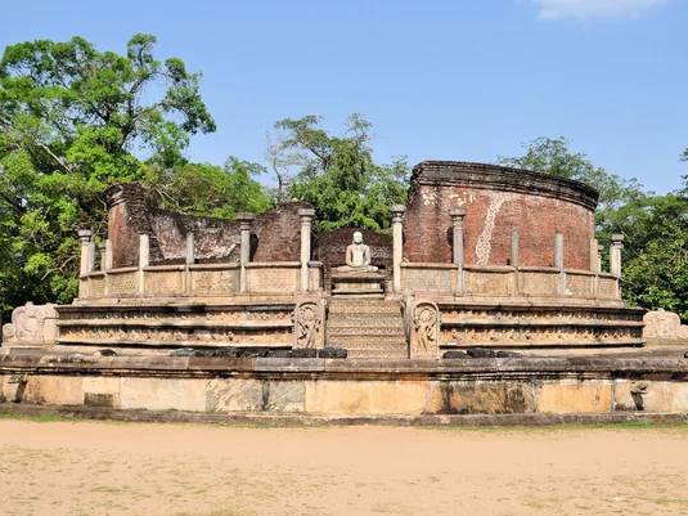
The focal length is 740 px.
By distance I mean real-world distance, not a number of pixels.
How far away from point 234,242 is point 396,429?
15.4m

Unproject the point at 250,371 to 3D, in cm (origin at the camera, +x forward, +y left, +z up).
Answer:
(855, 108, -130)

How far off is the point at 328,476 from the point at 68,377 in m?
4.78

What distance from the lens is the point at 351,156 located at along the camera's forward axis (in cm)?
3384

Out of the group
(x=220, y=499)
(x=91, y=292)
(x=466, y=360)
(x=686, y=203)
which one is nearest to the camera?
(x=220, y=499)

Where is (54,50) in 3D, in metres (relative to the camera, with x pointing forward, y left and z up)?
(30.50, 11.85, 8.48)

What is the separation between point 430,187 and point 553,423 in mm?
11833

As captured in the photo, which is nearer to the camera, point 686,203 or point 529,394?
point 529,394

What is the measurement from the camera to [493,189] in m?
20.0

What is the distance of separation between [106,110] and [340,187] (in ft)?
34.4

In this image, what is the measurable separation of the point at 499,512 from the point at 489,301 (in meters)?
10.3

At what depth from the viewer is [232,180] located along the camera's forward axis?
3648 centimetres

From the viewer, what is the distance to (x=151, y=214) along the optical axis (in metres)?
22.1

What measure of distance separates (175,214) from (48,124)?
10357 millimetres

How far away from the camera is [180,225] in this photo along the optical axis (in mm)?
22582

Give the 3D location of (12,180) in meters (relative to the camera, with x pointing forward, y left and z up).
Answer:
(26.85, 11.95, 2.78)

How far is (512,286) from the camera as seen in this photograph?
50.9ft

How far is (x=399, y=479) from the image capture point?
231 inches

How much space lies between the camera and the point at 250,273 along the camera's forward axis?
15.1 metres

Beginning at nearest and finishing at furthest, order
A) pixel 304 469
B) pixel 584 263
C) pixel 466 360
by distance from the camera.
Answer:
1. pixel 304 469
2. pixel 466 360
3. pixel 584 263

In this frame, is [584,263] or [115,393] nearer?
[115,393]

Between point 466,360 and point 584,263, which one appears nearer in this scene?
point 466,360

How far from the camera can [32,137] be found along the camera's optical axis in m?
27.9
